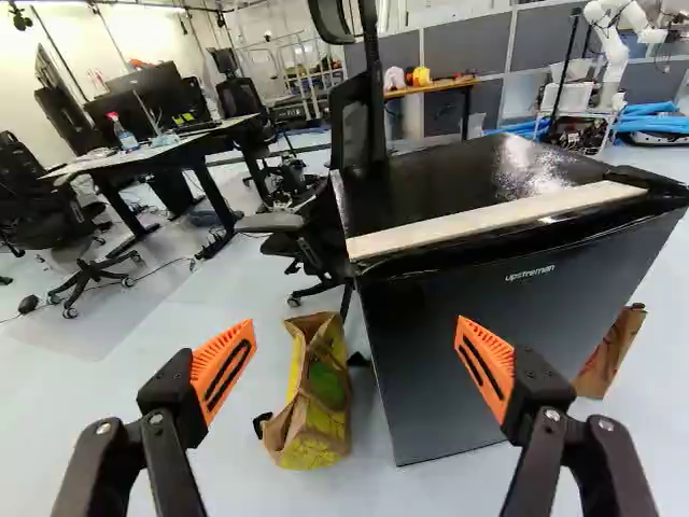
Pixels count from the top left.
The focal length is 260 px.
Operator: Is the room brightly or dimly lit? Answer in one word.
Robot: Brightly
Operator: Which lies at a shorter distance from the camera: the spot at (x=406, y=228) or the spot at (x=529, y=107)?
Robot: the spot at (x=406, y=228)
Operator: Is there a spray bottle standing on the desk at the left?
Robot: Yes, a spray bottle is standing on that desk.
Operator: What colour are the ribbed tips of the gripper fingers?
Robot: Bright orange
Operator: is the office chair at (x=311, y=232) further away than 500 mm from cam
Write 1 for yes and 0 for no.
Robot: 1
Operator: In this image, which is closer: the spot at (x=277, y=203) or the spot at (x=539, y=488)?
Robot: the spot at (x=539, y=488)
